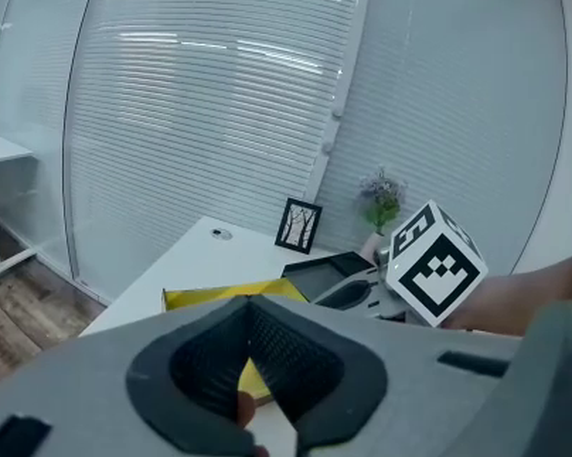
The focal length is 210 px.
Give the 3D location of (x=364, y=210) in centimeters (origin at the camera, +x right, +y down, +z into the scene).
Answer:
(24.1, -5.2, 65.3)

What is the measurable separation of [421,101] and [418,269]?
67.3cm

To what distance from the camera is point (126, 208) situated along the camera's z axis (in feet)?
2.37

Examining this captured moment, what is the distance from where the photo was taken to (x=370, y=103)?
22.72 inches

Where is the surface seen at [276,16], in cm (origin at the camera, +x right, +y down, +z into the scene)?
(0.3, -63.9, 46.4)

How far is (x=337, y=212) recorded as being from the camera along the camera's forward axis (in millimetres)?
708

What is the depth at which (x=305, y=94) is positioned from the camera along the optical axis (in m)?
0.57

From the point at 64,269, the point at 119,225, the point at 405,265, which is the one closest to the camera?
the point at 405,265

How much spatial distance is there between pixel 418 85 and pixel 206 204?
0.81 m

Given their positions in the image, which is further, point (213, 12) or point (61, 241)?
point (61, 241)

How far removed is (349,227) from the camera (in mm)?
726

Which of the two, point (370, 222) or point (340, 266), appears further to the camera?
point (370, 222)

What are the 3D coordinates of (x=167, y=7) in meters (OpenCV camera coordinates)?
(-0.375, -0.755, 0.421)

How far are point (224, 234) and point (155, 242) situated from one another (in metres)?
0.37

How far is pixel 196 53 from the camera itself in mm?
501

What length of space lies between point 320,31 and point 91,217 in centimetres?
120.0

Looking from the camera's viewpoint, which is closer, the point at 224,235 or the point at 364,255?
the point at 224,235

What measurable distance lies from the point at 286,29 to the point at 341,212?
0.61 metres

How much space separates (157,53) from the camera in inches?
19.29

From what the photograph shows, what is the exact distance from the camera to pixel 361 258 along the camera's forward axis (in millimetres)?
585

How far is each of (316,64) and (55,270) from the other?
180.3cm

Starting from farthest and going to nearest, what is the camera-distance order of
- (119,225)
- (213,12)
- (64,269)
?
(64,269) → (119,225) → (213,12)

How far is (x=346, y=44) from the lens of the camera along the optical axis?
1.653ft
